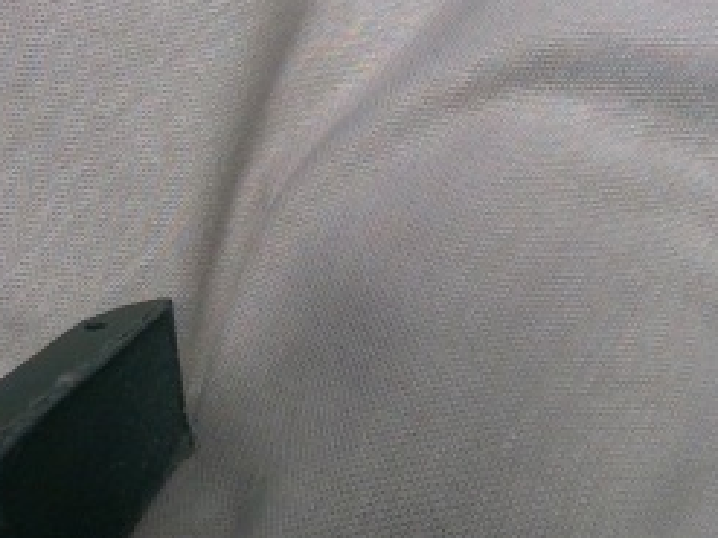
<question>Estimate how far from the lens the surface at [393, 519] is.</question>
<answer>0.091 m</answer>
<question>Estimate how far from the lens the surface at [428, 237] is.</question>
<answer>0.114 m</answer>
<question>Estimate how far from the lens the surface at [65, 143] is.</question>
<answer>0.138 m</answer>
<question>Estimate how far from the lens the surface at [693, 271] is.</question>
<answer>0.105 m</answer>
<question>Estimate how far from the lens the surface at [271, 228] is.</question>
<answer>0.121 m</answer>
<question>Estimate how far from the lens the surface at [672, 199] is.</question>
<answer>0.112 m</answer>
